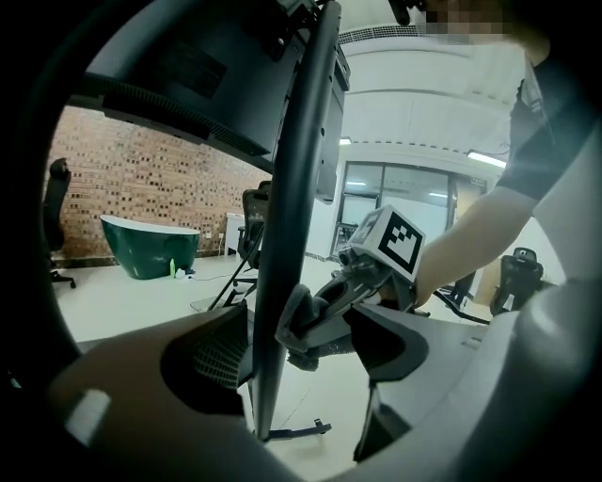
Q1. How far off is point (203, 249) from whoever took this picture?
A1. approx. 2.26 meters

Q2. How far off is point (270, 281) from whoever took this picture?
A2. approx. 0.14 meters

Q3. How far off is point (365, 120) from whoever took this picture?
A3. approx. 2.11 meters

